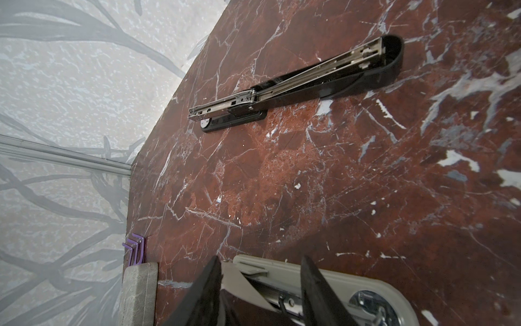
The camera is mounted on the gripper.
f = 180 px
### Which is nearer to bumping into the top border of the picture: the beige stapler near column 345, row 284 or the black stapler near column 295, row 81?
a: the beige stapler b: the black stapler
b

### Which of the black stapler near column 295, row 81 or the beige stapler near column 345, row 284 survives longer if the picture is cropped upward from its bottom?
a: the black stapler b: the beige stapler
a

